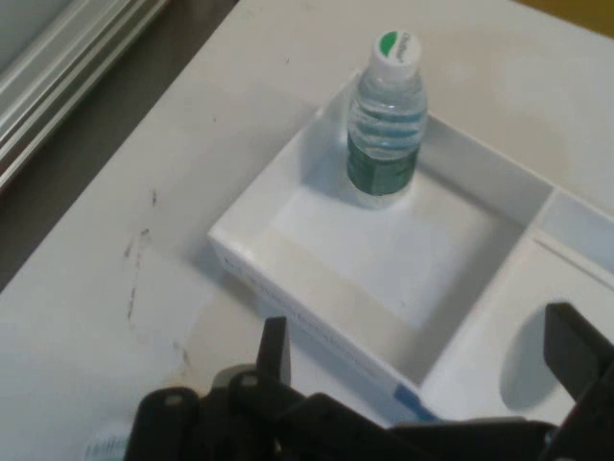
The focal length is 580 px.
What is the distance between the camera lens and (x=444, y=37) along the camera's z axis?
24.33 inches

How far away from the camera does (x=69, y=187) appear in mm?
676

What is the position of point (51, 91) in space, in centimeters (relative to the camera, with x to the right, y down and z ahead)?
(-27.7, -15.0, 63.4)

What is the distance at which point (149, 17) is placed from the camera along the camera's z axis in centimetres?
74.5

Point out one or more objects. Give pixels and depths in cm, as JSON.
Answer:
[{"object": "bottle", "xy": [386, 119], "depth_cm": 42.4}, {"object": "box", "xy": [289, 252], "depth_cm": 51.9}]

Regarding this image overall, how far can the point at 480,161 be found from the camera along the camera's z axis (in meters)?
0.497

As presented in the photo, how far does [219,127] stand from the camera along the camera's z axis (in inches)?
22.86

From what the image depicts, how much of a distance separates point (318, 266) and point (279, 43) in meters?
0.258

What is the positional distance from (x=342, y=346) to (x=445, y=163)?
0.202 meters

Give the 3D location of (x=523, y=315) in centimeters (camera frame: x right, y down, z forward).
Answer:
(15.4, 6.1, 41.8)

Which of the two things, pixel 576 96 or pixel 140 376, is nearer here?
pixel 140 376

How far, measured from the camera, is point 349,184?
1.786 feet

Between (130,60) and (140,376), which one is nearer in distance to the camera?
(140,376)

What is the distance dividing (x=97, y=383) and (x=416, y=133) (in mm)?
326

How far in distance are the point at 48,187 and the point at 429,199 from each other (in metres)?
0.429

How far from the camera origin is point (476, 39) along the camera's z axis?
61.6 cm

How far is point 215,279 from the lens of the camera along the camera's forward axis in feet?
1.691

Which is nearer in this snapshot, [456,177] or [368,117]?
[368,117]
